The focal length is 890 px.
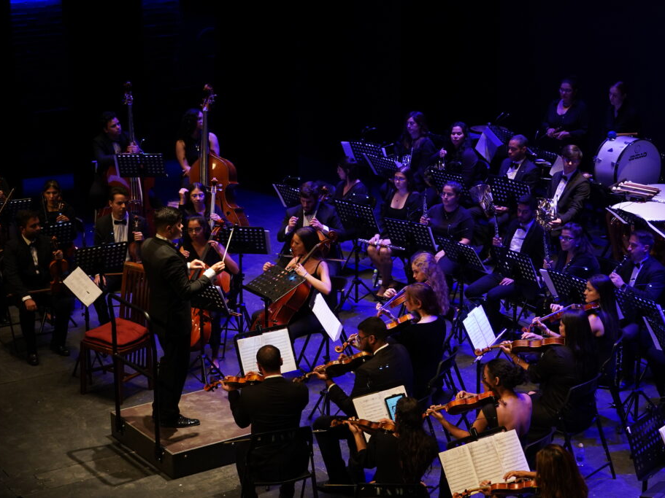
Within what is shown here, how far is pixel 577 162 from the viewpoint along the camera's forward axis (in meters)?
9.62

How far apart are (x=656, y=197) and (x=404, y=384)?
4878mm

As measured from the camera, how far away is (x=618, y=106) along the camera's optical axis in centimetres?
1107

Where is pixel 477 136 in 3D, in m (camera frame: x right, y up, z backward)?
(1.93, 1.50, -11.90)

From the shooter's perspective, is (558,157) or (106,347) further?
(558,157)

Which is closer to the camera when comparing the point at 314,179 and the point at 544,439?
the point at 544,439

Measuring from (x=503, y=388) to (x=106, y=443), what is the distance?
3.21 metres

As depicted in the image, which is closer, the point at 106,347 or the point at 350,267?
the point at 106,347

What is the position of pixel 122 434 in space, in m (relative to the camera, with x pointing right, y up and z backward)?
(-1.60, -1.42, -6.80)

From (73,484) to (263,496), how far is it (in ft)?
4.48

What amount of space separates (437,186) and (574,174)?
153 cm

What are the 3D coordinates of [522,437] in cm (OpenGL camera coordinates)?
(118, -118, -555)

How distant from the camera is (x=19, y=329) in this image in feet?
29.7

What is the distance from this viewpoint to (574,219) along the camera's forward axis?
9927mm

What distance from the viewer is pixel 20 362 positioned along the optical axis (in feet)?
27.2

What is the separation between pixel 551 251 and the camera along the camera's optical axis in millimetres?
10326

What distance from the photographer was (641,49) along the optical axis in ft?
39.2

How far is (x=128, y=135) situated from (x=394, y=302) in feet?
17.2

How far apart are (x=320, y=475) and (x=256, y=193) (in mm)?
8115

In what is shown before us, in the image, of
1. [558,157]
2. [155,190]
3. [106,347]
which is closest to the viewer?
[106,347]

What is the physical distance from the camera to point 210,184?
384 inches

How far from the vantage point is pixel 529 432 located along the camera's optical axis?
5889mm

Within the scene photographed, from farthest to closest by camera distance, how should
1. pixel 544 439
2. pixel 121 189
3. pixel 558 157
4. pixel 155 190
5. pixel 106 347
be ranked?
pixel 155 190, pixel 558 157, pixel 121 189, pixel 106 347, pixel 544 439
